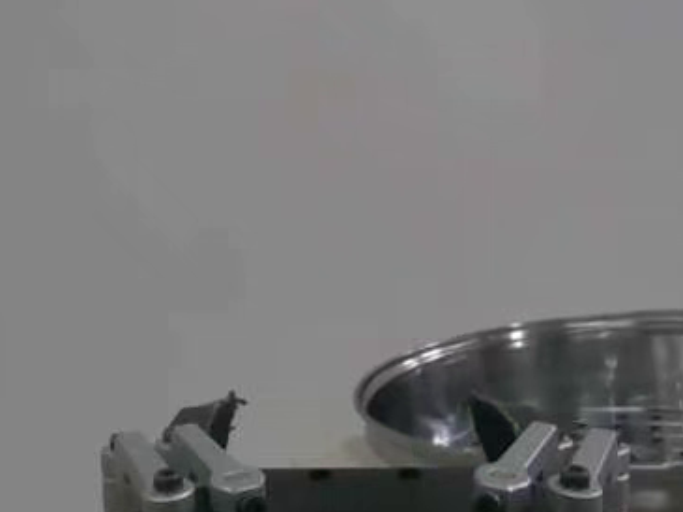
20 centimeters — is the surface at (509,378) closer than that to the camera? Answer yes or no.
no
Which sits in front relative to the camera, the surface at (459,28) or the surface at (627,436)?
the surface at (627,436)
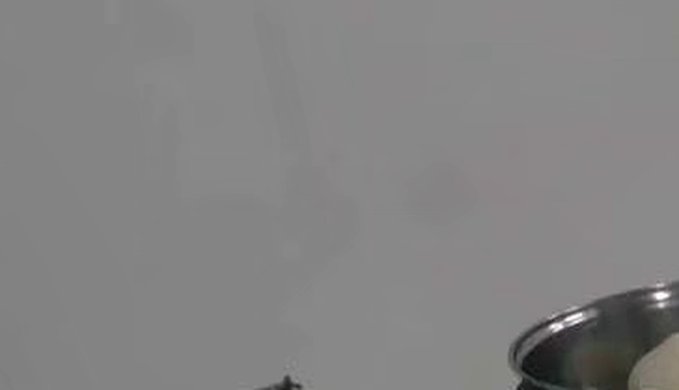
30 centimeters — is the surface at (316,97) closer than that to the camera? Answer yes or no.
no
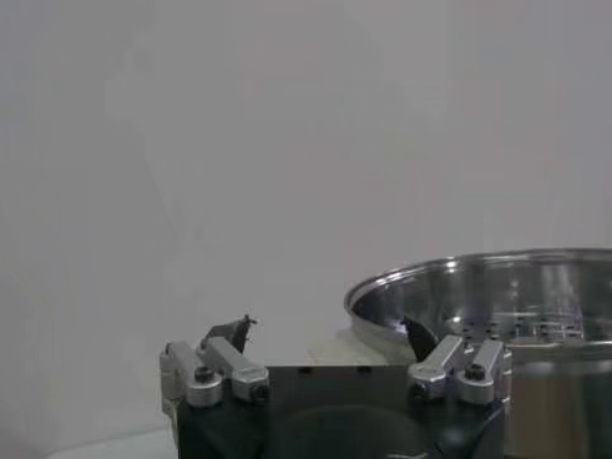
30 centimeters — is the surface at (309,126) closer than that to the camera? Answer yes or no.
no
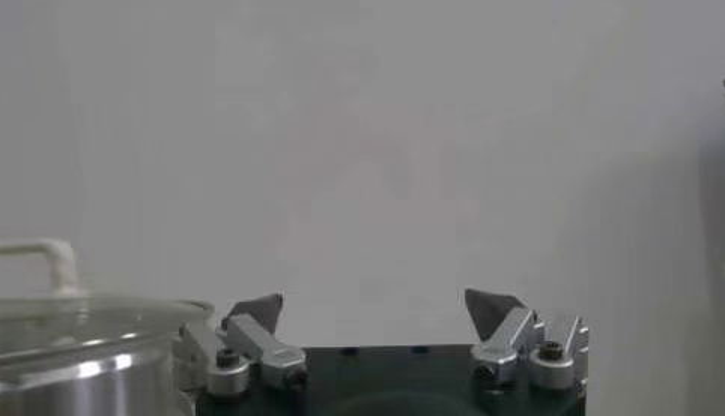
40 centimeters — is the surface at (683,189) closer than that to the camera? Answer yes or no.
no
